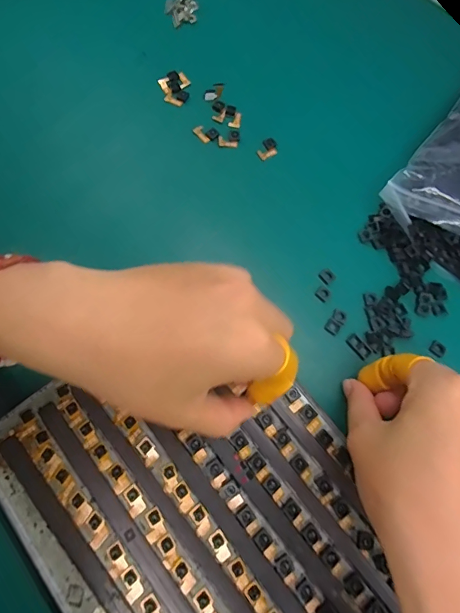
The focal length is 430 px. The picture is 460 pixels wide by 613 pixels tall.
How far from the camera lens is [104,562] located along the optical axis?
0.266 meters

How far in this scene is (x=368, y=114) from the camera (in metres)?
0.370

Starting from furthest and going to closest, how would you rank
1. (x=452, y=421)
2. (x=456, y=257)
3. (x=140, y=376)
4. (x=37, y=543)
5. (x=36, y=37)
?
(x=36, y=37)
(x=456, y=257)
(x=37, y=543)
(x=452, y=421)
(x=140, y=376)

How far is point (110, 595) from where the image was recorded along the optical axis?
26.4 centimetres

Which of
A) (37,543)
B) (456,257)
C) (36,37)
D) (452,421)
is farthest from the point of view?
(36,37)

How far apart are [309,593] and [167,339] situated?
0.182 m

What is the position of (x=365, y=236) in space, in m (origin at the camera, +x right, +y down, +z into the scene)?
(0.102, -0.056, 0.334)

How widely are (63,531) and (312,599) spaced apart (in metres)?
0.143

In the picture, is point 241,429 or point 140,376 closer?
point 140,376

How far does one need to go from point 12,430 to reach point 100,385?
4.72 inches

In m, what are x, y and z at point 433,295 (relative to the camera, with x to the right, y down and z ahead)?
(0.146, -0.012, 0.330)

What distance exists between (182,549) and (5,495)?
0.107m

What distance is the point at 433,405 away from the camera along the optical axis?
0.226 m

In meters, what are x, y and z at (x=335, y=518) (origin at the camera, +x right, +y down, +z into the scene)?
(0.060, 0.120, 0.290)

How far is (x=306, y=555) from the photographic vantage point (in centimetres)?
28.1

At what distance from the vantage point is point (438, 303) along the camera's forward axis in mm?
330

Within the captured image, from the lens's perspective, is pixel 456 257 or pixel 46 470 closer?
pixel 46 470

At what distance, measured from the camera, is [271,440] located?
294 millimetres

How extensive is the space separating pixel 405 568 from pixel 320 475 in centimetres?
9.3

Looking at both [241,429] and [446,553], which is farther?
[241,429]

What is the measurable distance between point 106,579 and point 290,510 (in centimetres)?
11.0

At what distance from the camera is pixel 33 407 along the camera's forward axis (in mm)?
277

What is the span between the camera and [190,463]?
284mm
